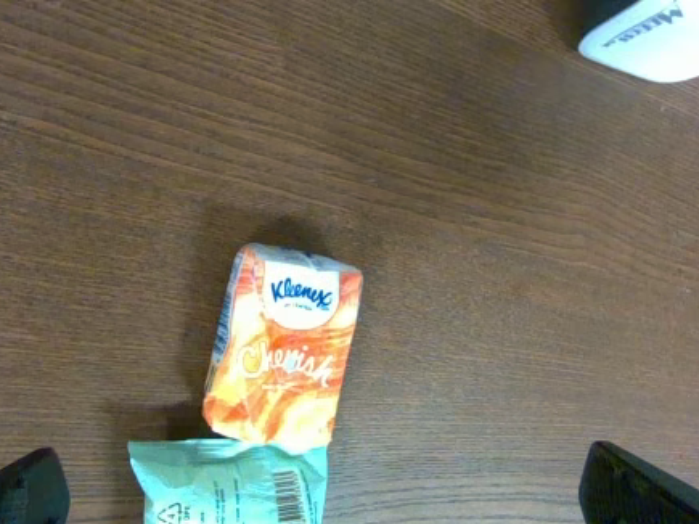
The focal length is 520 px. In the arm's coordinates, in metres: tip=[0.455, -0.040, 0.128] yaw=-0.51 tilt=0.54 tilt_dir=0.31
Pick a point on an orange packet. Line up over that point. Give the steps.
Orange packet: at (288, 315)
Where the gripper would land: (207, 351)
Offset right in the image ≈ 0.029 m
Offset up in the image ≈ 0.015 m
Image right, in the arm's axes = (cos(yaw), sin(yaw)) = (cos(-0.51), sin(-0.51)) = (0.873, -0.488)
Image up, in the arm's axes = (-sin(yaw), cos(yaw)) = (0.488, 0.873)
Move = offset right * image right + offset up * image up = 0.029 * (0.873, -0.488) + 0.015 * (0.488, 0.873) = (0.033, -0.001) m
Target = tip + move = (0.455, -0.040) + (0.033, -0.001) = (0.488, -0.041) m
Distance to move = sqrt(0.033^2 + (-0.001)^2) = 0.033 m
Lined up before moving (within 0.02 m)? 0.033 >= 0.02, so no
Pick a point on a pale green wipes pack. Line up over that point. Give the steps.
Pale green wipes pack: at (235, 492)
Where the gripper would land: (207, 351)
Offset right in the image ≈ 0.007 m
Offset up in the image ≈ -0.053 m
Image right, in the arm's axes = (cos(yaw), sin(yaw)) = (cos(-0.51), sin(-0.51)) = (0.873, -0.488)
Image up, in the arm's axes = (-sin(yaw), cos(yaw)) = (0.488, 0.873)
Move = offset right * image right + offset up * image up = 0.007 * (0.873, -0.488) + (-0.053) * (0.488, 0.873) = (-0.020, -0.050) m
Target = tip + move = (0.455, -0.040) + (-0.020, -0.050) = (0.435, -0.090) m
Distance to move = sqrt((-0.020)^2 + (-0.050)^2) = 0.054 m
Lined up before moving (within 0.02 m)? 0.054 >= 0.02, so no
